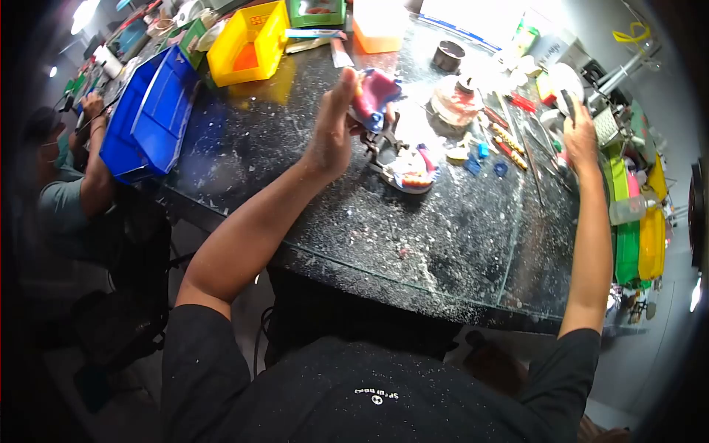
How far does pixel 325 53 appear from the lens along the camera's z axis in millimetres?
324

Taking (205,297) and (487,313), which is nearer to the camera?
(205,297)

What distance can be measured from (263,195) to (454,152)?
0.859ft

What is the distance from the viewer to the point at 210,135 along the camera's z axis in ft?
0.952

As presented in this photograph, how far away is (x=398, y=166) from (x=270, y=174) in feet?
0.552

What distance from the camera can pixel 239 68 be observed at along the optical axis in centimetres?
28.4

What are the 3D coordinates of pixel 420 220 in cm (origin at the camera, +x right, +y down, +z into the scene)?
(7.6, 0.5, 28.4)

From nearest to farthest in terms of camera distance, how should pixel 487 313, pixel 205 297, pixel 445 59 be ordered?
pixel 205 297 < pixel 487 313 < pixel 445 59

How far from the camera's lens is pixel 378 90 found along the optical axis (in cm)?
19.3

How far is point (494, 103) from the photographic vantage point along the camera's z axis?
1.063ft

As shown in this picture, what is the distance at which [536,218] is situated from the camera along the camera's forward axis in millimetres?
293

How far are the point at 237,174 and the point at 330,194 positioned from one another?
5.48 inches

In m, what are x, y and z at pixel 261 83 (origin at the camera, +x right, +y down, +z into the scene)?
(-0.168, -0.223, 0.307)

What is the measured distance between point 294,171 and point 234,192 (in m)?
0.119

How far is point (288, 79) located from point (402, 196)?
26.6 cm

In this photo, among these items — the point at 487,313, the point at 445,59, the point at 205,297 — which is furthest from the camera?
the point at 445,59

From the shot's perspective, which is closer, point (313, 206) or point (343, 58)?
point (313, 206)

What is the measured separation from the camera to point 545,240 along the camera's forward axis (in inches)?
11.35

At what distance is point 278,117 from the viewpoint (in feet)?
0.980

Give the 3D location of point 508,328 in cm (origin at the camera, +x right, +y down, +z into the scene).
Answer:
(22.9, 17.3, 26.5)

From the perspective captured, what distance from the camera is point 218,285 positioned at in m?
0.210

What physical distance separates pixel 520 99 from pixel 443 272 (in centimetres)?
36.6
